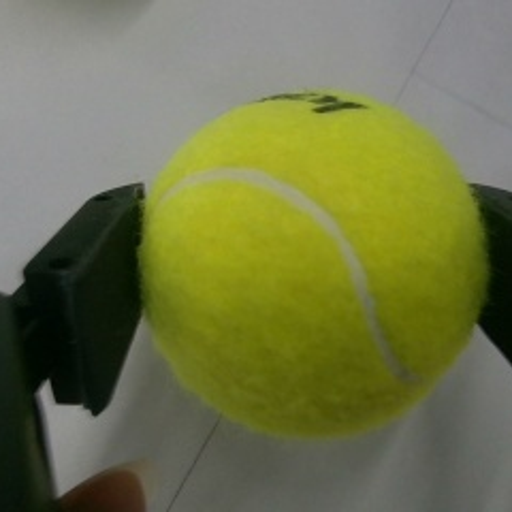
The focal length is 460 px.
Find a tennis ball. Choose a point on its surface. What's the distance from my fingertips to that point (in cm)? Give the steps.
Where the fingertips would meet: at (293, 236), depth ≈ 10.8 cm
Tennis ball: at (312, 257), depth ≈ 7.5 cm
Ahead = object depth - fingertip depth = 7.5 - 10.8 = -3.3 cm
Right of the fingertips ≈ 0.2 cm
Down from the fingertips ≈ 0.5 cm
Total distance = √(ahead² + right² + down²) = √((-3.3)² + 0.2² + 0.5²) = 3.3 cm
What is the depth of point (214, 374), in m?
0.084
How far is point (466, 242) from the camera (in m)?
0.085
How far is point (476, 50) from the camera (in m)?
0.149
